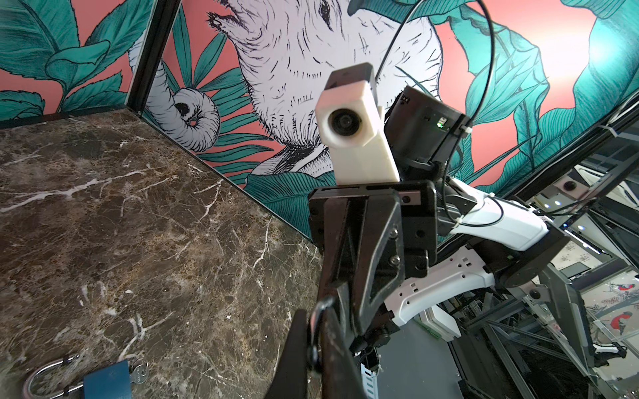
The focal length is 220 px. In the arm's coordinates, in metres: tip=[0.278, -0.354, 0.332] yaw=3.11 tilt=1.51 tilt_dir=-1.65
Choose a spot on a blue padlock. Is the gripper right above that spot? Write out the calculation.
Blue padlock: pixel (107, 383)
Spot straight below the gripper: (311, 321)
Offset right in the picture ≈ -0.067 m
Offset up in the picture ≈ 0.064 m, ignoring height (the point only appears below the landing spot because of the viewpoint)
Picture right, in the arm's axes = (cos(yaw), sin(yaw)) = (cos(3.11), sin(3.11)) = (-1.000, 0.032)
Picture up, in the arm's axes = (-sin(yaw), cos(yaw)) = (-0.032, -1.000)
Move = offset right * picture right + offset up * picture up = -0.067 * (-1.000, 0.032) + 0.064 * (-0.032, -1.000) = (0.065, -0.066) m
New position = tip + move = (0.278, -0.354) + (0.065, -0.066) = (0.343, -0.420) m
Length of the move = sqrt(0.065^2 + (-0.066)^2) = 0.093 m
Lined up (within 0.02 m)? 0.093 >= 0.02, so no
